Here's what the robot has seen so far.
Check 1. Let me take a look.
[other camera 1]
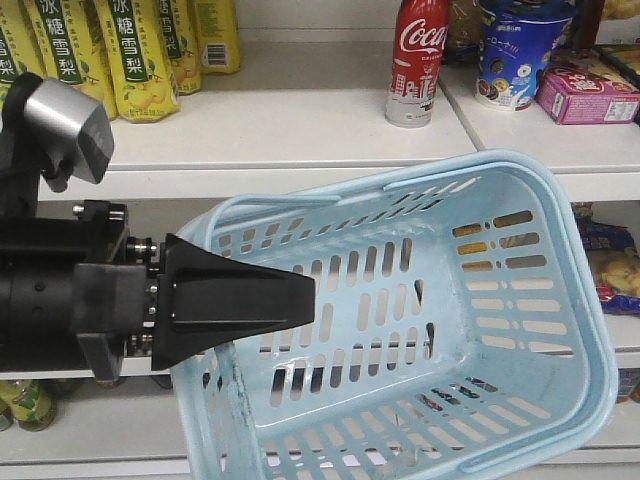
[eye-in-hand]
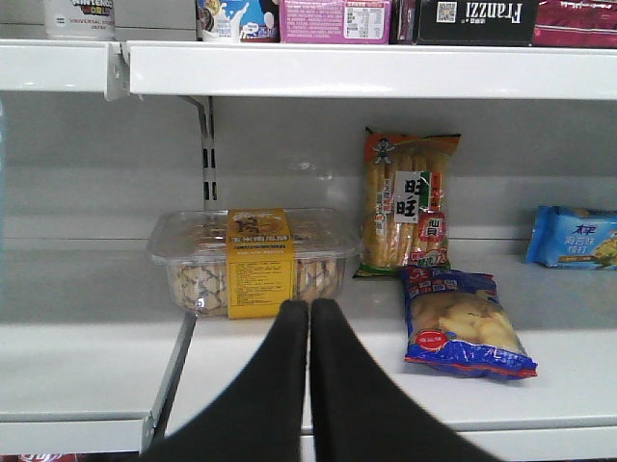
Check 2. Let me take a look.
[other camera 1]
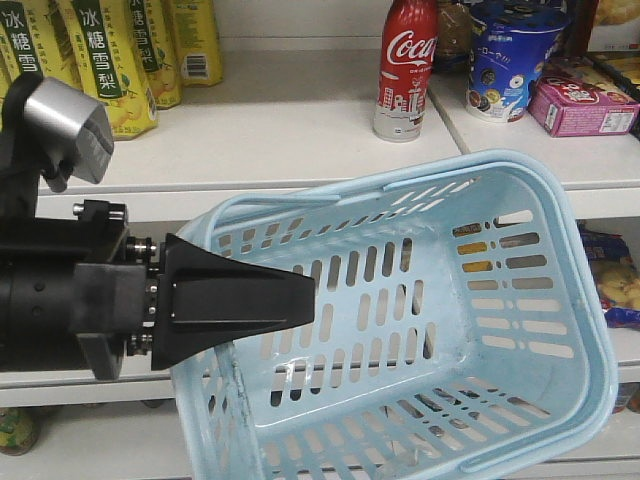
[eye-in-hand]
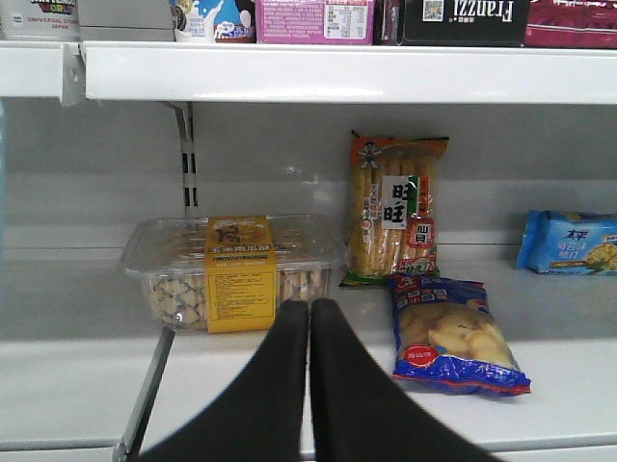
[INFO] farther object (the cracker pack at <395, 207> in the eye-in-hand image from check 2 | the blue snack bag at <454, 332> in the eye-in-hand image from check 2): cracker pack
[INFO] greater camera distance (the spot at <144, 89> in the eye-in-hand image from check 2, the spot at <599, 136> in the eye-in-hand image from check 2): spot at <599, 136> in the eye-in-hand image from check 2
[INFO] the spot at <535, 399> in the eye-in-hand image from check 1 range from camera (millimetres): 440
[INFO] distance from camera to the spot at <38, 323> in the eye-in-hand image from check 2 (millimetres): 546
